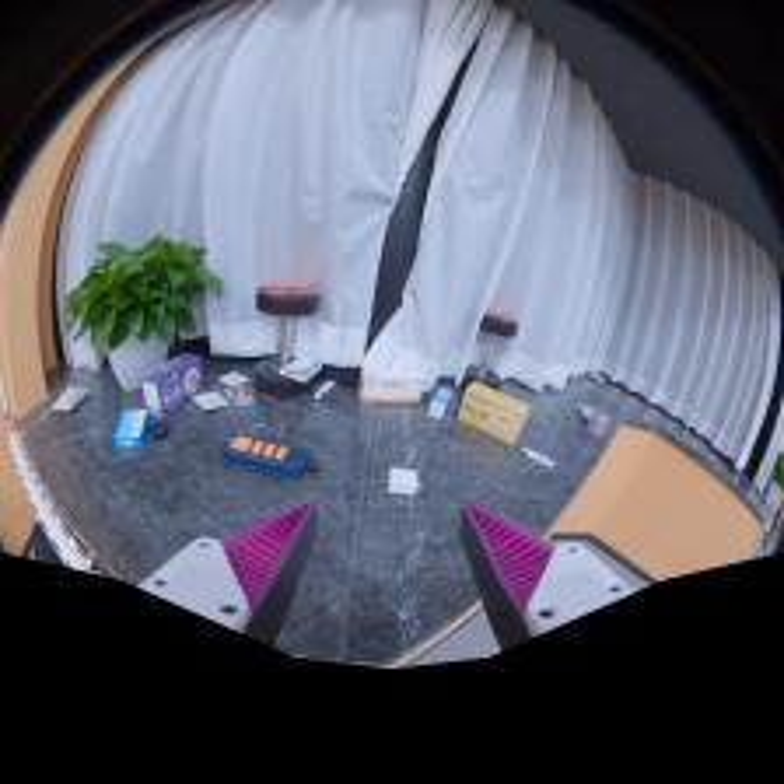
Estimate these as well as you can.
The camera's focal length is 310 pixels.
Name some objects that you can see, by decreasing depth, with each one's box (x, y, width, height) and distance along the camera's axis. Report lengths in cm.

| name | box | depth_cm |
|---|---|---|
| red black stool | [462, 312, 56, 76] | 91.7 |
| white orange box | [360, 368, 67, 38] | 81.5 |
| white curtain | [368, 7, 266, 381] | 80.1 |
| yellow box | [458, 382, 70, 62] | 77.5 |
| white card | [192, 392, 36, 18] | 66.5 |
| red black stool | [256, 287, 62, 112] | 65.7 |
| purple box | [144, 354, 59, 66] | 56.7 |
| blue orange power strip | [220, 434, 88, 46] | 50.1 |

